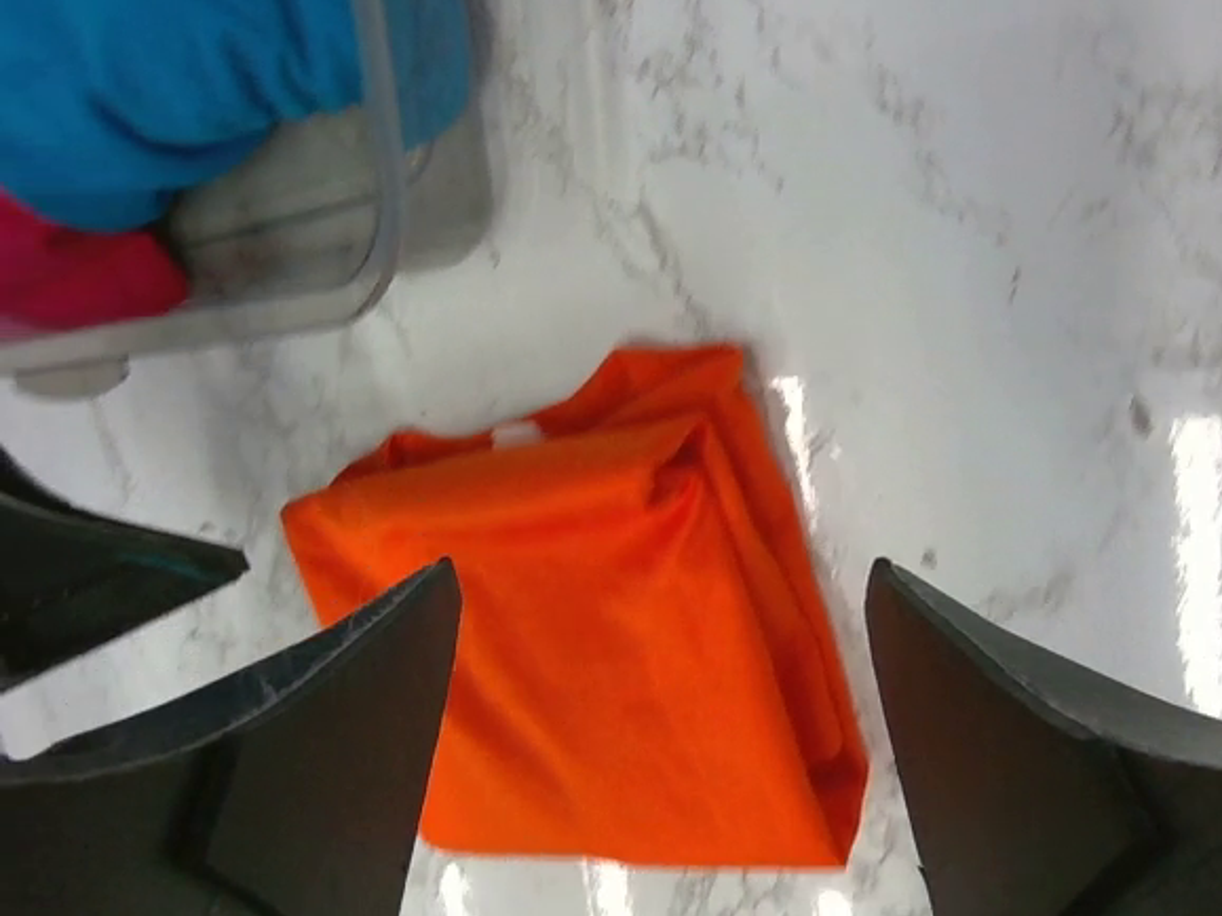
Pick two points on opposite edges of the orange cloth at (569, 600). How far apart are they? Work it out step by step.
Actual size ≈ 17.1 cm
Endpoints: (514, 445), (664, 865)
Size in pixels = √((664 − 514)² + (865 − 445)²) = 446 px
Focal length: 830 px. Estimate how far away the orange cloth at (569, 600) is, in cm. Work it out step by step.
Depth = focal length × actual size / size in pixels = 830 × 17.1 / 446 = 31.8 cm
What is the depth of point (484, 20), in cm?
32.1
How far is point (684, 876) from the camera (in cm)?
36.9
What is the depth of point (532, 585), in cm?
32.7
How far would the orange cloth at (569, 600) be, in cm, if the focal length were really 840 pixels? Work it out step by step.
Depth = focal length × actual size / size in pixels = 840 × 17.1 / 446 = 32.2 cm
